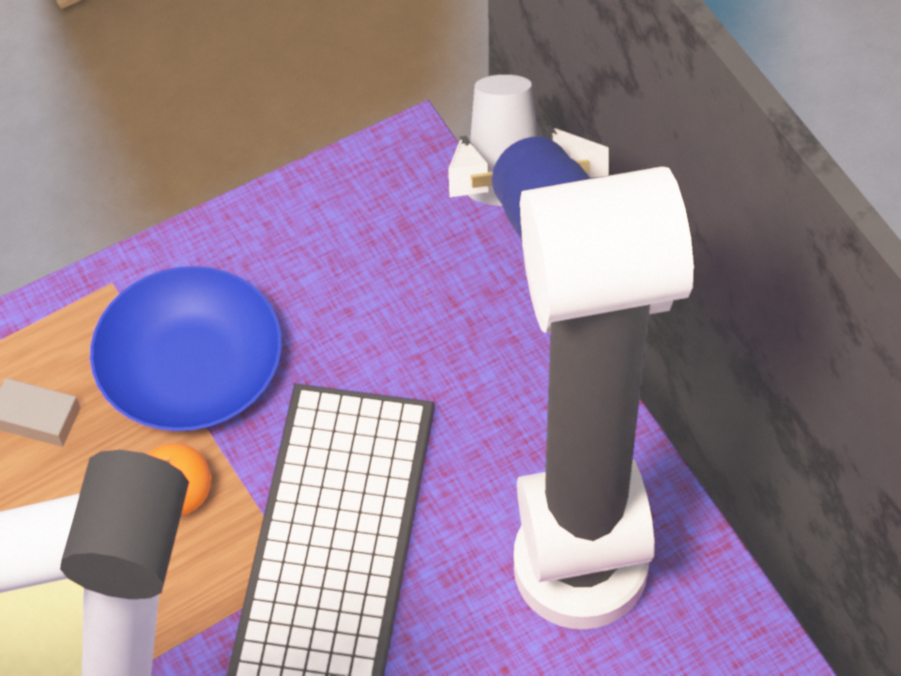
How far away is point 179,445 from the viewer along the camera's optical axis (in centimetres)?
178.4

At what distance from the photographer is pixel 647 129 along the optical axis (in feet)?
5.79

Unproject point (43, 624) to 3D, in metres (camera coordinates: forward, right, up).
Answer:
(1.750, -0.349, -0.246)

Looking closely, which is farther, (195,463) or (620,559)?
(195,463)

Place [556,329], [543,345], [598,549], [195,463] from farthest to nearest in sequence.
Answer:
1. [543,345]
2. [195,463]
3. [598,549]
4. [556,329]

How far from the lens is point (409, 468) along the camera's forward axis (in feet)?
5.93

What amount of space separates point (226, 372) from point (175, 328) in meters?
0.07

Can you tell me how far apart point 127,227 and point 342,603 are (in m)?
1.35

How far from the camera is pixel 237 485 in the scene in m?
1.82

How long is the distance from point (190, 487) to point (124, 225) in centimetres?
127.5

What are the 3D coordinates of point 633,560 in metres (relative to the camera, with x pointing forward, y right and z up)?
(1.669, 0.150, -0.182)

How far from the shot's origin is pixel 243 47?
3.15 metres

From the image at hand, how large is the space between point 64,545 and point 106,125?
1960mm

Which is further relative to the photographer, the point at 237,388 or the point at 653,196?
the point at 237,388

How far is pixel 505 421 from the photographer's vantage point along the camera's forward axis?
1.85m

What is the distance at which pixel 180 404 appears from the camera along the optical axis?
1.86m

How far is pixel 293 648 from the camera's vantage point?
1.73 meters

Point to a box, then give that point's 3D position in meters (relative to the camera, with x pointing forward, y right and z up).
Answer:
(37, 412), at (1.836, -0.372, -0.067)
